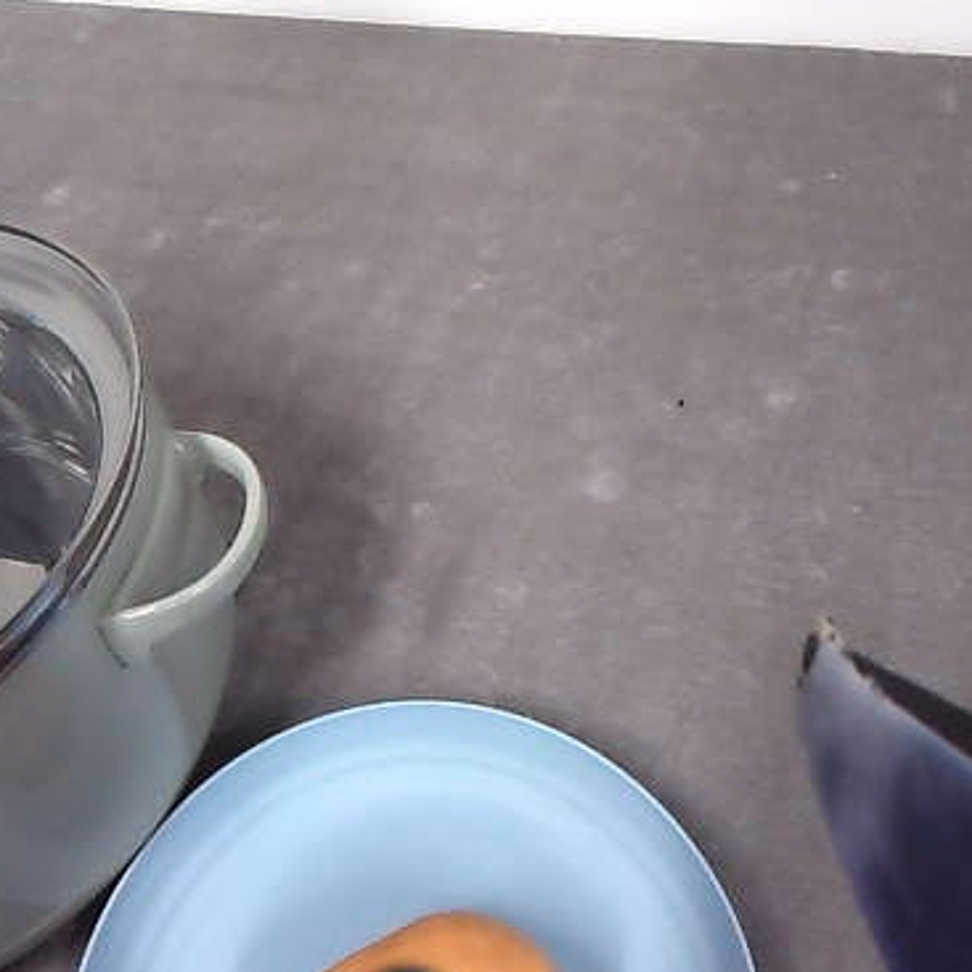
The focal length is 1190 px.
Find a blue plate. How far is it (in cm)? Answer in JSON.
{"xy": [380, 817], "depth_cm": 40.2}
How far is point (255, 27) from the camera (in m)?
0.779
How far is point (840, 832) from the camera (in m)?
0.122
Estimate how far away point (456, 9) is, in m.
0.743
